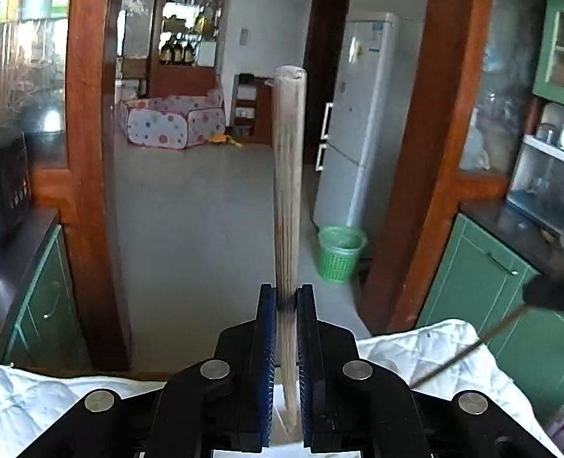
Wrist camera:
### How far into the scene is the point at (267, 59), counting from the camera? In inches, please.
159.3 in

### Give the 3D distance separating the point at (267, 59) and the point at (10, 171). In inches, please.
153.3 in

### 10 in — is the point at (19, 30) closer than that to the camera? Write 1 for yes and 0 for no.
0

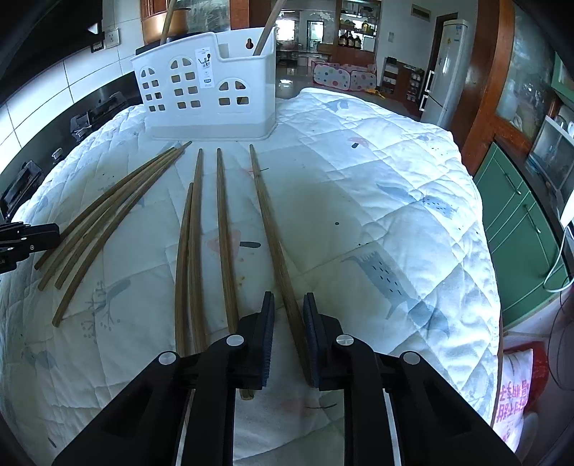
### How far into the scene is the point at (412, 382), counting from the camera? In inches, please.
2.1 in

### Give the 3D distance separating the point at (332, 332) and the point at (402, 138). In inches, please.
11.3 in

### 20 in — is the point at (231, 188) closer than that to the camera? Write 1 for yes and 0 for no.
1

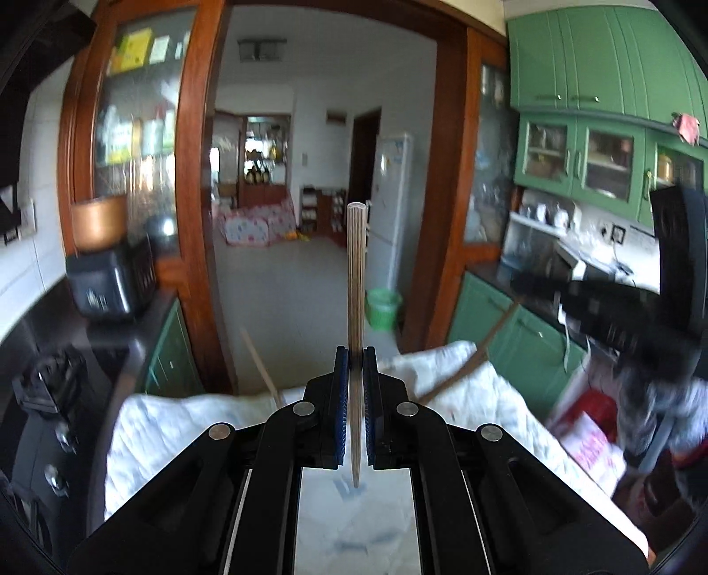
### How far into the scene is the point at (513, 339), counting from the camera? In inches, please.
42.0 in

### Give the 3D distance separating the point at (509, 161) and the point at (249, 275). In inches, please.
102.6 in

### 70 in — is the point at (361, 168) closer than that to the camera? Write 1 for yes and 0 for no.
0

